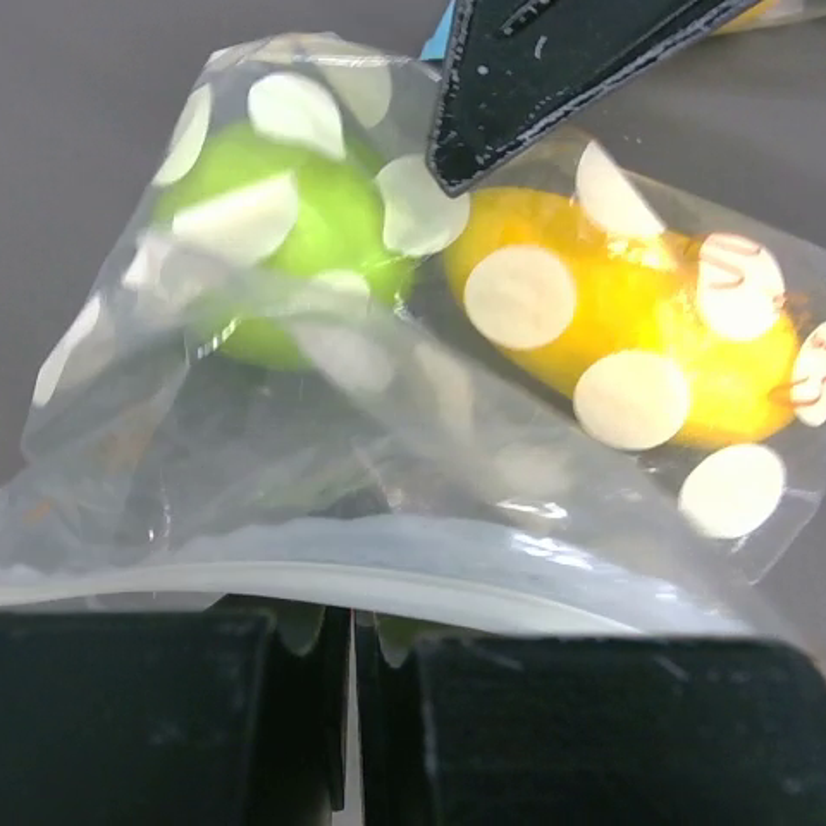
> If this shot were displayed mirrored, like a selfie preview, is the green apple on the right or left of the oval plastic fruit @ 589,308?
right
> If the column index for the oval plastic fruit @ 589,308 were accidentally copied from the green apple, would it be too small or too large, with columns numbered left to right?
too small
